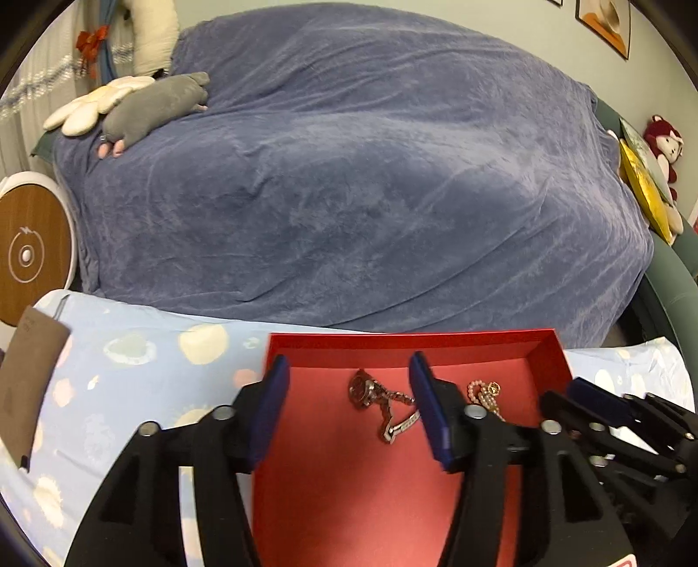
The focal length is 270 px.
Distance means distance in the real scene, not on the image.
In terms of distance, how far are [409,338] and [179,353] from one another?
19.6cm

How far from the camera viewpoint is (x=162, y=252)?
0.653m

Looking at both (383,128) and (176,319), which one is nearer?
(176,319)

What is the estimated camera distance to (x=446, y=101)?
688 millimetres

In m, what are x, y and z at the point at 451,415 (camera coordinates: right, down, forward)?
(0.032, 0.039, 0.076)

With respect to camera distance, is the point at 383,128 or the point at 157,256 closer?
the point at 383,128

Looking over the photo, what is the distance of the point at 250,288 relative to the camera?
2.323ft

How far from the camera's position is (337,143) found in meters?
0.534

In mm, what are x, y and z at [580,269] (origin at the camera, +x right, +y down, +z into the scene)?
(691, -71, 591)

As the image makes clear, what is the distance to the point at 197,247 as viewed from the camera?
0.650 metres

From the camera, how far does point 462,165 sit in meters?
0.531

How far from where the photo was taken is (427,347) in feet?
0.637

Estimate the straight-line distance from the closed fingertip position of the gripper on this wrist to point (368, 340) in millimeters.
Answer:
54

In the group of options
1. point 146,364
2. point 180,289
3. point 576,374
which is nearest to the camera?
point 146,364

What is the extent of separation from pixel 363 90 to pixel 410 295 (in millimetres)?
663

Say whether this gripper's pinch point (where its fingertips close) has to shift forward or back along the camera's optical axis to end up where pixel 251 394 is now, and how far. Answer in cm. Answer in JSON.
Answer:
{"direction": "back", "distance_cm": 4.4}

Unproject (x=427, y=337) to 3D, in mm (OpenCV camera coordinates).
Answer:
(54, 32, 185)

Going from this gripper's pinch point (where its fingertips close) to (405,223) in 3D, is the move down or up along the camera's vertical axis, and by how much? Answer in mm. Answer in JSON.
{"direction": "up", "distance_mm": 189}

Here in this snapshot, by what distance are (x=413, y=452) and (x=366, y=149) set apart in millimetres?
559

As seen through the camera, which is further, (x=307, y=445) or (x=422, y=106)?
(x=422, y=106)

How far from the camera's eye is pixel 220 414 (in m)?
0.071

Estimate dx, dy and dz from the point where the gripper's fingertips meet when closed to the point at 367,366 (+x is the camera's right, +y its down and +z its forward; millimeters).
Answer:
(14, 23, 78)

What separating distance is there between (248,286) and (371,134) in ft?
1.669

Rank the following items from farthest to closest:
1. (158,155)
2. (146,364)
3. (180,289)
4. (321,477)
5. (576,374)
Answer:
(180,289) → (158,155) → (576,374) → (146,364) → (321,477)

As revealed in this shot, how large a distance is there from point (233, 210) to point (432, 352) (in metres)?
0.570

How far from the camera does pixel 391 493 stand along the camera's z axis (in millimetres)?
150
